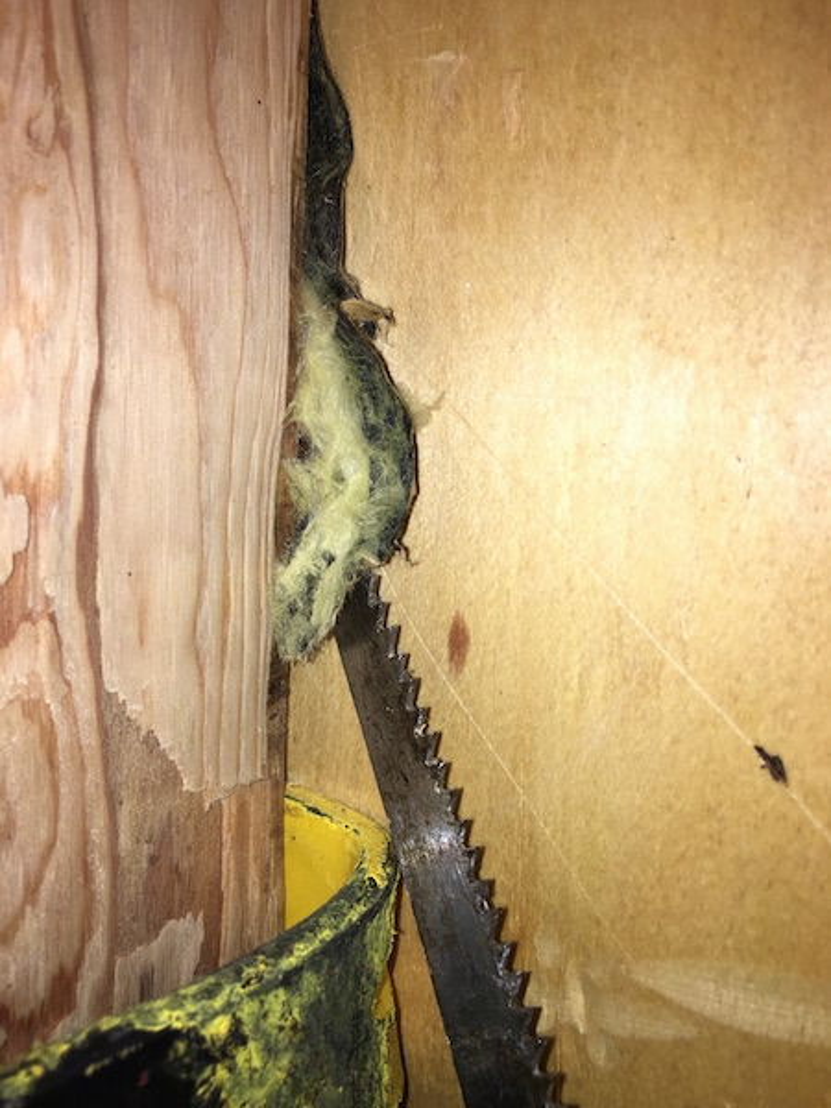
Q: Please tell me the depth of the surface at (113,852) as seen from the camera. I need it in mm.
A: about 238 millimeters
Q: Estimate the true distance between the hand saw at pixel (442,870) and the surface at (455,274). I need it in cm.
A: about 12.3 centimeters
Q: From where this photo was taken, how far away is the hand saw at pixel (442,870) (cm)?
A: about 28.3 centimeters
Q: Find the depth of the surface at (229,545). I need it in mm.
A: about 253 millimeters
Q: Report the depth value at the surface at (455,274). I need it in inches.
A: about 11.4 inches
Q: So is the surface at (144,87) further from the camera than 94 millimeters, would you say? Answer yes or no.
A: yes
